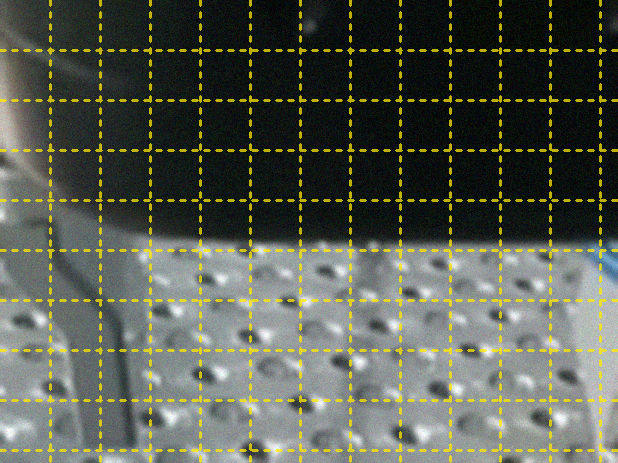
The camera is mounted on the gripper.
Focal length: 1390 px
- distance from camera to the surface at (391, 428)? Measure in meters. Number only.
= 0.246
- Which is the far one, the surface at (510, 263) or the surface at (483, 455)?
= surface at (510, 263)
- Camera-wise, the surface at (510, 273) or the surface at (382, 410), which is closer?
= surface at (382, 410)
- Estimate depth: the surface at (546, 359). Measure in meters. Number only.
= 0.279
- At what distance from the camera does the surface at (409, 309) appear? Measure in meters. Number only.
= 0.295
